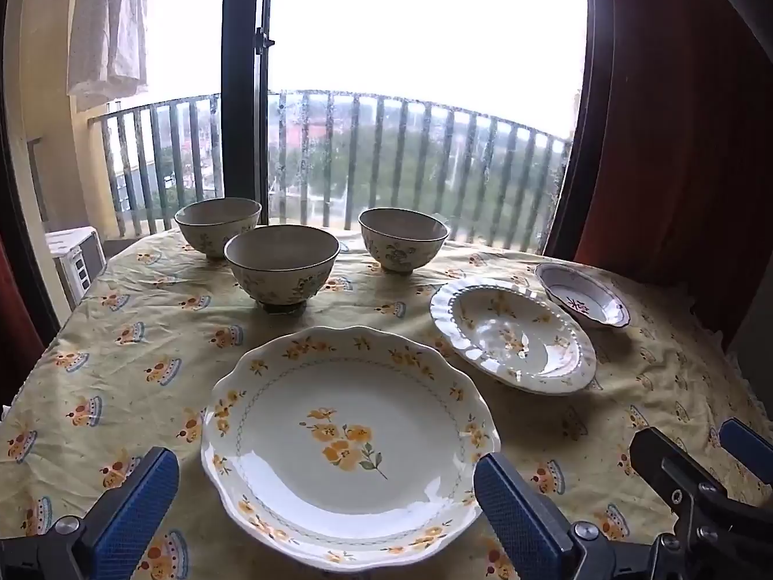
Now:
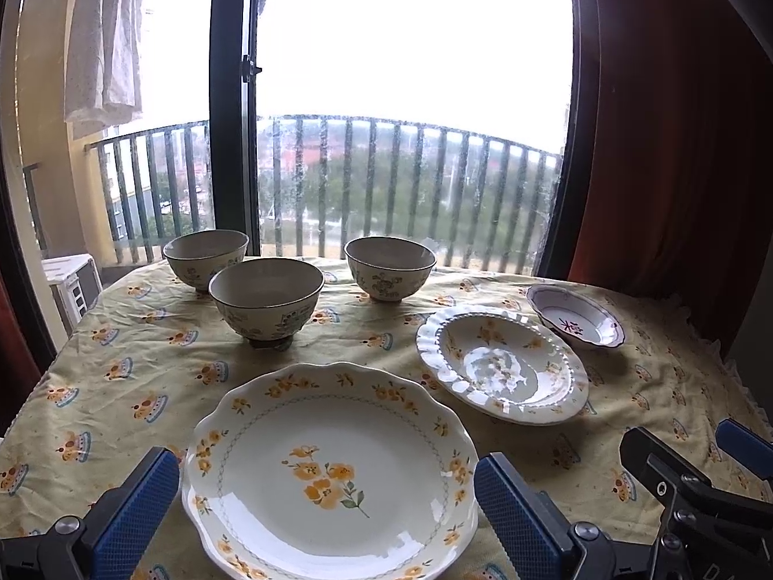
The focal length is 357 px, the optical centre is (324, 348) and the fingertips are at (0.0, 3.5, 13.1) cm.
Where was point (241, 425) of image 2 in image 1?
[259, 386]
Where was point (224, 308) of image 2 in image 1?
[240, 272]
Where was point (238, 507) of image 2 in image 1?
[258, 466]
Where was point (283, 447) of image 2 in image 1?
[301, 409]
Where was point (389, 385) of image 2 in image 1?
[405, 349]
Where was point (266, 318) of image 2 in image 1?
[283, 282]
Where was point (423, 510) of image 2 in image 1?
[442, 470]
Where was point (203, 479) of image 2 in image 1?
[222, 439]
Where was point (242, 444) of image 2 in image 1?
[260, 405]
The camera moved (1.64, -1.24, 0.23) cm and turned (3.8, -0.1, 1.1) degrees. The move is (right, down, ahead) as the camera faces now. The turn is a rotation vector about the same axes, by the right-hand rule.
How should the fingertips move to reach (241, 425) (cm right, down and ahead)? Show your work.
In image 1: (259, 386)
Lens distortion: too large to triangulate
Estimated depth ~ 28.6 cm
Right of the camera ~ -6.9 cm
Down from the camera ~ 6.4 cm
From the fingertips = (right, down, depth) - fingertips = (-6.9, 6.4, 28.6) - (0.0, 3.5, 13.1) = (-6.9, 2.9, 15.5) cm
Between the fingers? no
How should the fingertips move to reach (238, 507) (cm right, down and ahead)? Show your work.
In image 1: (258, 466)
Lens distortion: too large to triangulate
Estimated depth ~ 23.4 cm
Right of the camera ~ -6.2 cm
Down from the camera ~ 11.4 cm
From the fingertips = (right, down, depth) - fingertips = (-6.2, 11.4, 23.4) - (0.0, 3.5, 13.1) = (-6.2, 7.9, 10.3) cm
Between the fingers? no
